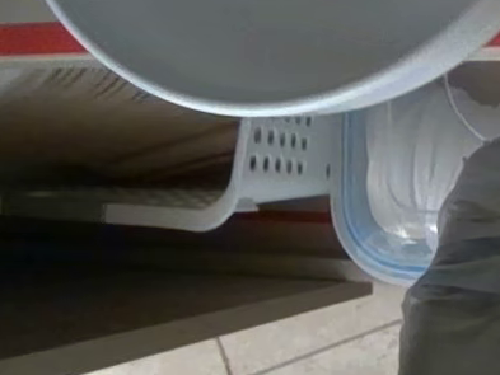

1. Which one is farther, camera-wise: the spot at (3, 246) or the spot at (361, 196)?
The spot at (3, 246)
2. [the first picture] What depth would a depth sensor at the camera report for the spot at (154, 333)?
16.7 inches
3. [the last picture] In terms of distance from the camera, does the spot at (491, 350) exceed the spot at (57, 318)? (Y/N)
N
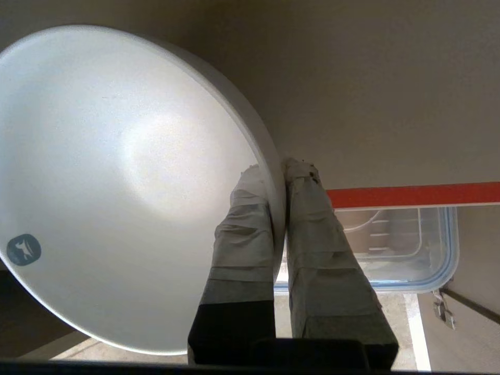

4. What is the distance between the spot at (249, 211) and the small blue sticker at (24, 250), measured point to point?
4.0 inches
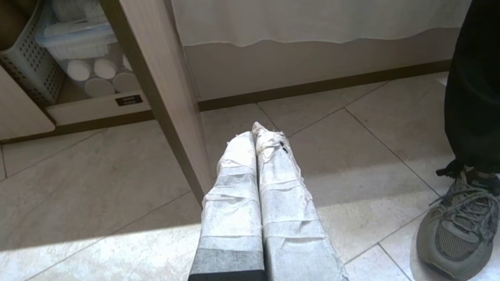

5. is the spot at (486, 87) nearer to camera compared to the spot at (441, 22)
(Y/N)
Y
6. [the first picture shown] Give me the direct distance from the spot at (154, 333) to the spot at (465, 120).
7.3 inches
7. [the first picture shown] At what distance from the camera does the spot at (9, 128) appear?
18.7 inches
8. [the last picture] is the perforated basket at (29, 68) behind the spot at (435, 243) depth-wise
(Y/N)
Y
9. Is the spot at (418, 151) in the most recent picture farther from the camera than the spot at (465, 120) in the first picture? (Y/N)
Y
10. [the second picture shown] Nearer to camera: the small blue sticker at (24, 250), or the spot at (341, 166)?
The small blue sticker at (24, 250)
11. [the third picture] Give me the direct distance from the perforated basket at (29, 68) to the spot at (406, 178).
38.7 inches
